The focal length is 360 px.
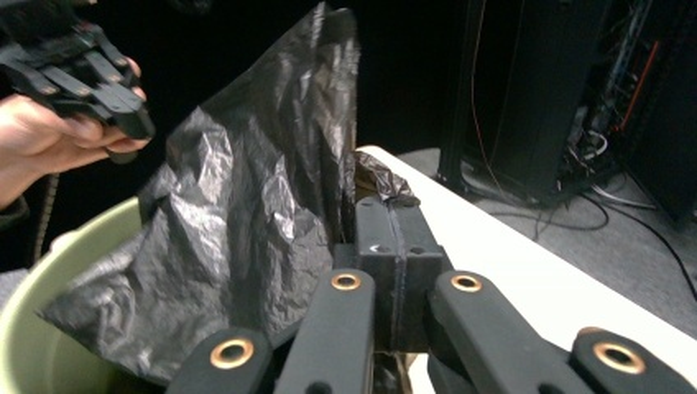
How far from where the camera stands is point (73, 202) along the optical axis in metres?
1.105

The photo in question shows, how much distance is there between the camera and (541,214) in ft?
5.496

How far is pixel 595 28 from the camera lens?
122.4cm

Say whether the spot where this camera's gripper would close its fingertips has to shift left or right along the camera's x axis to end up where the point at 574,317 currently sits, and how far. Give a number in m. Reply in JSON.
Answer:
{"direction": "right", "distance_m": 0.245}

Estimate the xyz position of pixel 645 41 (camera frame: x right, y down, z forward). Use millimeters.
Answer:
(1283, -670, 1533)

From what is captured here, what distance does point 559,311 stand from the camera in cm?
40.5

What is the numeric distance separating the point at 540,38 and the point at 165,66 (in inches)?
51.60

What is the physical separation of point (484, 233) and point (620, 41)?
61.96 inches

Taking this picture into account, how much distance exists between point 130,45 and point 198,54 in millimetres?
177

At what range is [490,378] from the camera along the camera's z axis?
0.166 feet

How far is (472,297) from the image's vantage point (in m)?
0.066

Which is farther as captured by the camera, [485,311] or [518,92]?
[518,92]

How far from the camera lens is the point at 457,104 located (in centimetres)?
155.9

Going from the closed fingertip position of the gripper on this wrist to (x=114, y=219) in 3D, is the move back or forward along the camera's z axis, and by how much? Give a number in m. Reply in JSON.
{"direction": "forward", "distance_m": 0.136}

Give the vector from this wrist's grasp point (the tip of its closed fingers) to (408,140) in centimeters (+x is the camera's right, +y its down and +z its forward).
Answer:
(27.6, -27.2, 157.3)

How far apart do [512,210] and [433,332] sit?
1803mm

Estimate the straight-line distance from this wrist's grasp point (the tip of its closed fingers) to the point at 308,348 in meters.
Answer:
0.063

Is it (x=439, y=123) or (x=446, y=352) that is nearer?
(x=446, y=352)

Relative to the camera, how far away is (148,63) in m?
1.034

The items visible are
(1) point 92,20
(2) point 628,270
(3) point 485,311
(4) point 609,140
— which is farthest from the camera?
(4) point 609,140

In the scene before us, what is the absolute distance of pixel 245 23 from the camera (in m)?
1.108

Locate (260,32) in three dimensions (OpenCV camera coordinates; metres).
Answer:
(-0.280, -0.529, 1.142)

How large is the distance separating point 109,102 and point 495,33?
59.56 inches

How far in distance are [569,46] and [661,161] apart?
2.433ft

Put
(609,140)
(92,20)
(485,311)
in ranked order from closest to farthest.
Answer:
1. (485,311)
2. (92,20)
3. (609,140)

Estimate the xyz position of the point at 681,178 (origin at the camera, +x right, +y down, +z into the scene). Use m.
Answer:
(1.361, -0.076, 1.449)
